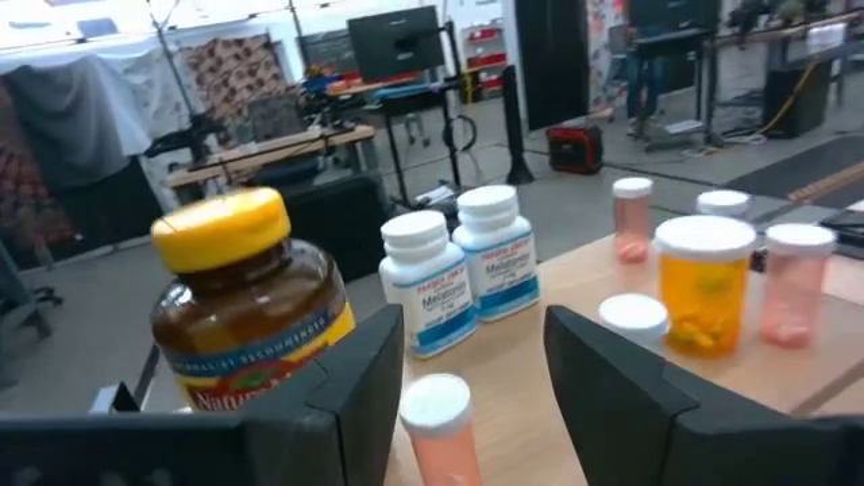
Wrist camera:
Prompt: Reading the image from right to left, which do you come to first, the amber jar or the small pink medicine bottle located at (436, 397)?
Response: the small pink medicine bottle

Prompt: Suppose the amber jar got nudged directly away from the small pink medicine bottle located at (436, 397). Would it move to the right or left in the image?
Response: left

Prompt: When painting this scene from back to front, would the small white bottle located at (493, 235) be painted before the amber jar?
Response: yes

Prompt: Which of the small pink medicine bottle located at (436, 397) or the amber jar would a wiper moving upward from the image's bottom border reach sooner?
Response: the small pink medicine bottle

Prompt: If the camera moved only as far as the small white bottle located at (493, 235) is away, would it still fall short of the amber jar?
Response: no

